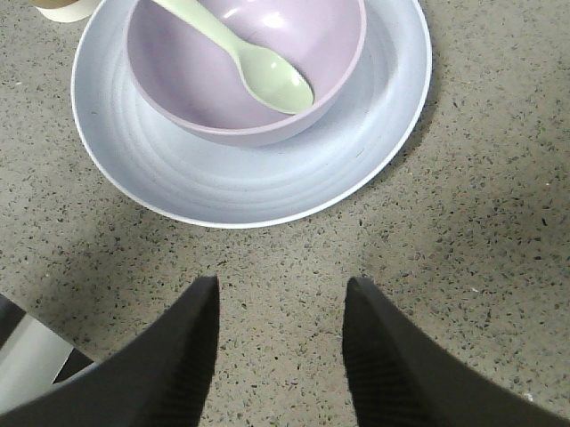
[request] How far does the hand need to go straight ahead to be even with the lavender bowl?
[reply] roughly 18 cm
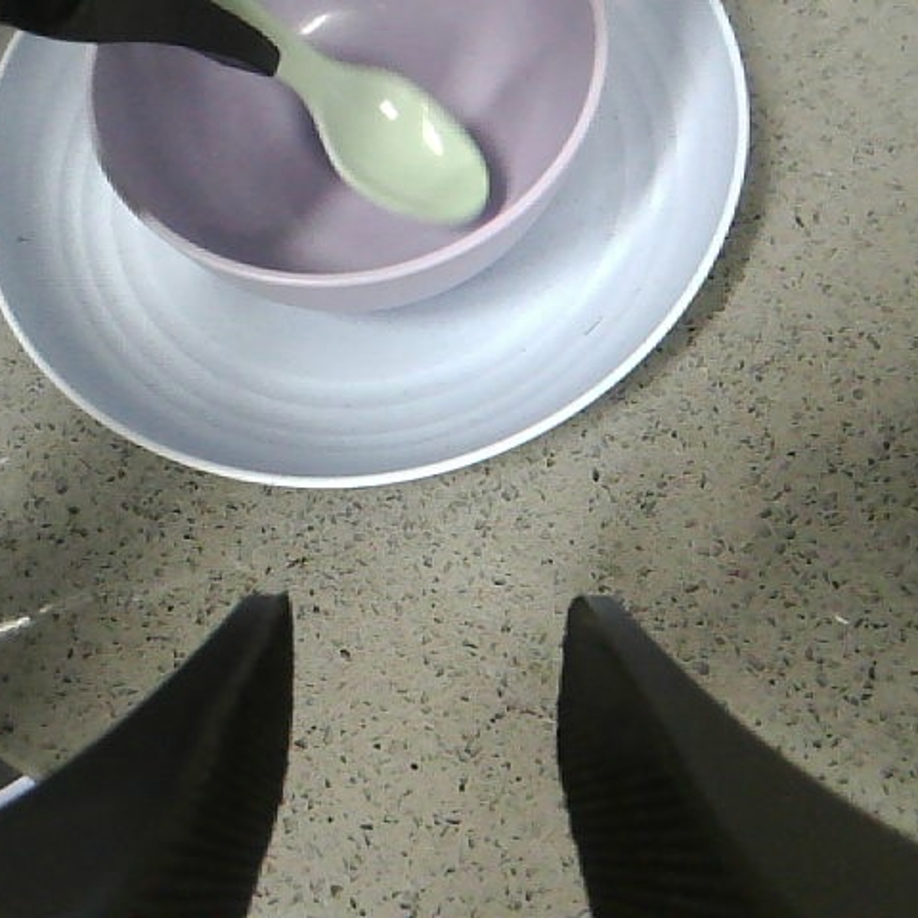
[request] How far does the hand need to go straight ahead to be even with the mint-green spoon?
[reply] roughly 18 cm
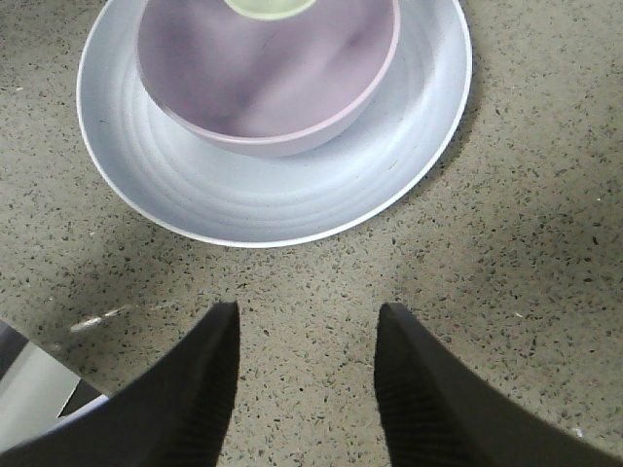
[request] How far does the hand need to go straight ahead to be even with the lavender bowl?
[reply] roughly 20 cm
